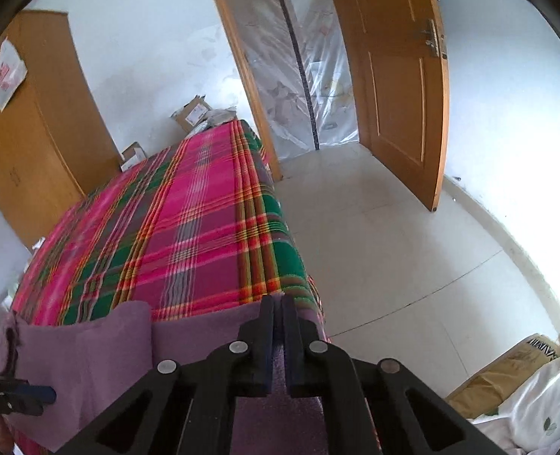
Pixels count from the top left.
The spot at (x=449, y=242) or the spot at (x=380, y=71): which one is nearer the camera?
the spot at (x=449, y=242)

The spot at (x=302, y=361) or the wooden door at pixel (x=401, y=89): which one is nearer the camera?
the spot at (x=302, y=361)

The spot at (x=253, y=271) or the spot at (x=162, y=112): which one is nearer the camera?
the spot at (x=253, y=271)

The spot at (x=132, y=265) or the spot at (x=212, y=66): which one is nearer the camera?
the spot at (x=132, y=265)

Checking: how far is the spot at (x=132, y=265) from the spot at (x=162, y=112)?
138.3 centimetres

Measure the spot at (x=449, y=242) to the wooden door at pixel (x=401, y=89), straight line.
83.2 centimetres

